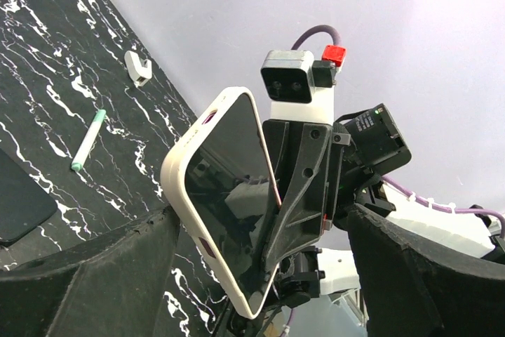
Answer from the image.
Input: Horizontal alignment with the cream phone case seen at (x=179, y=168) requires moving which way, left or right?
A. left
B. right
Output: A
